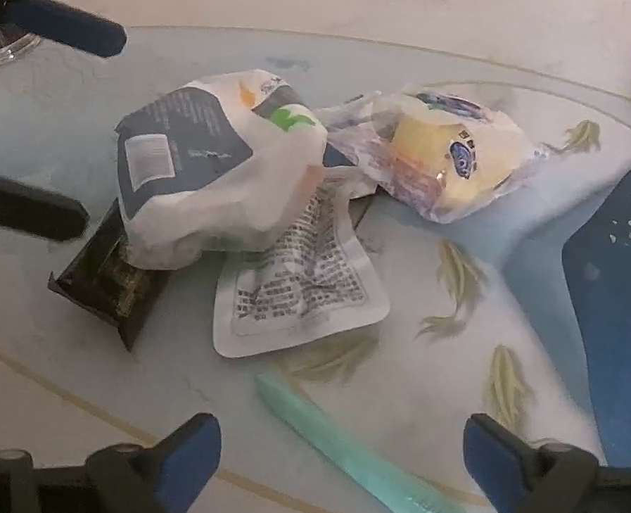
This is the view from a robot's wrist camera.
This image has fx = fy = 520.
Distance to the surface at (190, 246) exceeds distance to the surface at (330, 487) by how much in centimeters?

3.3 cm

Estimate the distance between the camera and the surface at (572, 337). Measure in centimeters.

19.6 cm

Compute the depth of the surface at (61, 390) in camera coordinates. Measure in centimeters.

20.8 cm

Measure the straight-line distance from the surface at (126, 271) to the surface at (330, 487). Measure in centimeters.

11.8 cm

